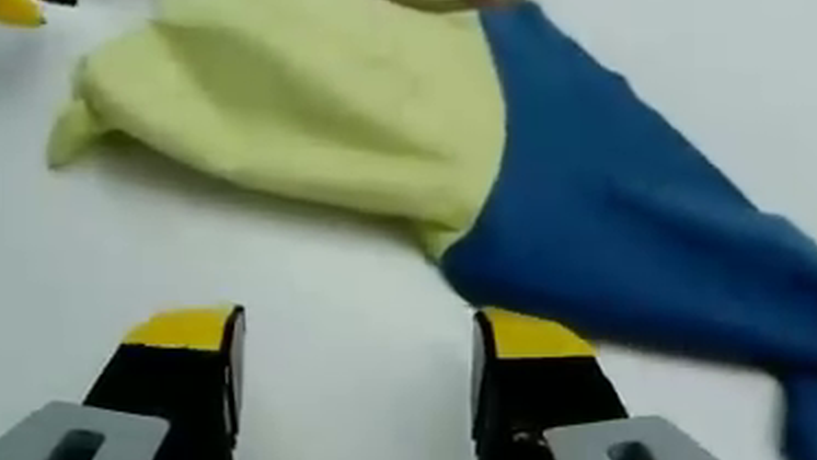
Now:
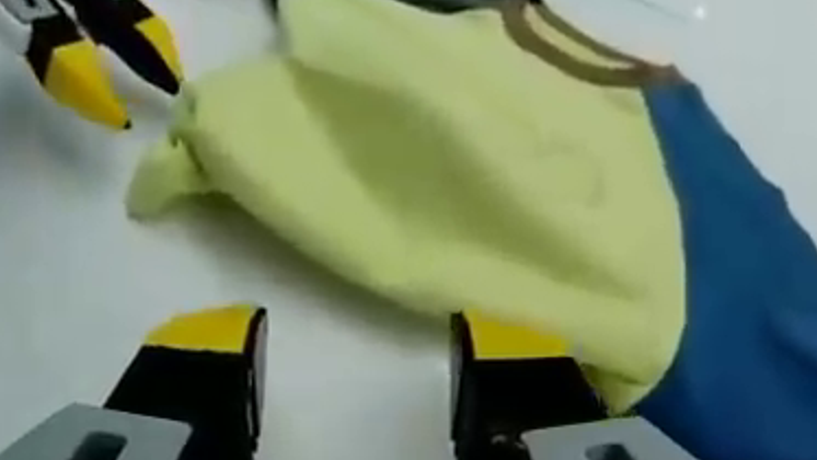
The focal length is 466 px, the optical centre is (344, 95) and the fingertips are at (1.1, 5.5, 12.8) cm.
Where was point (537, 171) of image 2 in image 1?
[369, 81]
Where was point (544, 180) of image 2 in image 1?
[374, 87]
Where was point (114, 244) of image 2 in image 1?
[40, 187]
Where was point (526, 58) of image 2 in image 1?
[373, 0]
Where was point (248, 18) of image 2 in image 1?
[140, 8]
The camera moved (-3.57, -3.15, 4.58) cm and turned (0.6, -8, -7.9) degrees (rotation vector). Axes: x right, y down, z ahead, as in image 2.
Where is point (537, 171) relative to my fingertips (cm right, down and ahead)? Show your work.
Same point in image 1: (369, 81)
Lens distortion: too large to triangulate
Depth by eye ≈ 16.1 cm
Right of the camera ≈ 7.2 cm
Down from the camera ≈ 2.8 cm
Offset = (right, down, depth) - fingertips = (7.2, 2.8, 16.1) - (1.1, 5.5, 12.8) = (6.1, -2.7, 3.3) cm
Between the fingers? no
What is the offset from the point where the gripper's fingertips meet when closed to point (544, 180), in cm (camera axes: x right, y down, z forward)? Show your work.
Same point in image 1: (374, 87)
Lens distortion: too large to triangulate
Depth by eye ≈ 16.0 cm
Right of the camera ≈ 7.4 cm
Down from the camera ≈ 3.2 cm
Offset = (right, down, depth) - fingertips = (7.4, 3.2, 16.0) - (1.1, 5.5, 12.8) = (6.3, -2.3, 3.2) cm
Between the fingers? no
